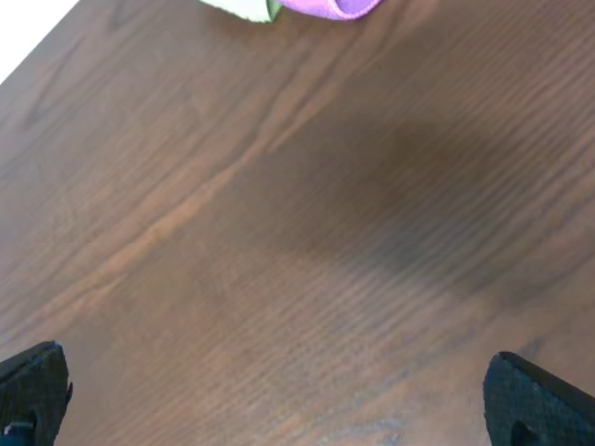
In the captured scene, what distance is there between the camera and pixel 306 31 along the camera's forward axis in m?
0.312

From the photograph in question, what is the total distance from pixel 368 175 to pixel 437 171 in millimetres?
39

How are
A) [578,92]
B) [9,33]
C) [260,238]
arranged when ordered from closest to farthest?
[578,92] → [260,238] → [9,33]

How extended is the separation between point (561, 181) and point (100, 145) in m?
0.345

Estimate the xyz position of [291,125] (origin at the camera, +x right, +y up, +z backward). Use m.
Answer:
(-0.004, 0.066, -0.292)

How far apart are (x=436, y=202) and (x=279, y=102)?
132 mm

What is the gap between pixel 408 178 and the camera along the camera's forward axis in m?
0.246

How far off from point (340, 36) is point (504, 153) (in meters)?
0.139

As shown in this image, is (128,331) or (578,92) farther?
(128,331)

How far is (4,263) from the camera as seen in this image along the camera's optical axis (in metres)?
0.379

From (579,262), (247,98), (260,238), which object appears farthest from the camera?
(247,98)

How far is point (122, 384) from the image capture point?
0.283m

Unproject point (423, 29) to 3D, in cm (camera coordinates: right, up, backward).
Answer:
(7.8, 12.0, -27.2)

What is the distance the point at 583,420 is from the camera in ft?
0.226

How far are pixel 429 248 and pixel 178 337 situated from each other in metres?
0.165

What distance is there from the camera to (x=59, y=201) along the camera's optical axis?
1.226 feet

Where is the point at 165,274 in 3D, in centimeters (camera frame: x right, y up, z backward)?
(-9.3, -3.6, -29.7)

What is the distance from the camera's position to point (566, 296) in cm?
19.8

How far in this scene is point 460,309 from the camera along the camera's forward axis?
0.702 ft

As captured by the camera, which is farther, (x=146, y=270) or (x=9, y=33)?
(x=9, y=33)

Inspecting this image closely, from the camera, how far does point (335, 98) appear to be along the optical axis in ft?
0.929

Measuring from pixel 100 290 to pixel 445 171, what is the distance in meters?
0.256

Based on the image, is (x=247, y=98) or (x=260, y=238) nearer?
(x=260, y=238)
